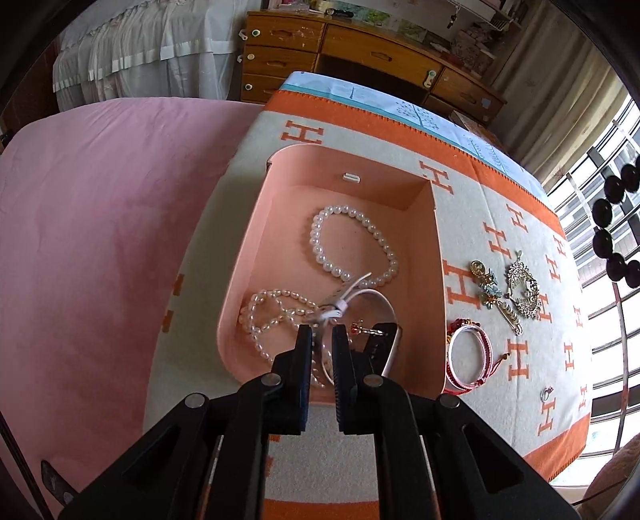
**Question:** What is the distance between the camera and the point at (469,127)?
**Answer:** Around 65.7 cm.

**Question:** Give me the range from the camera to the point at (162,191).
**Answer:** Around 33.3 cm.

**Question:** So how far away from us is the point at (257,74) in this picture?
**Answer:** Around 83.6 cm.

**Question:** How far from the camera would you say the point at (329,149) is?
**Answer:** Around 17.7 cm.

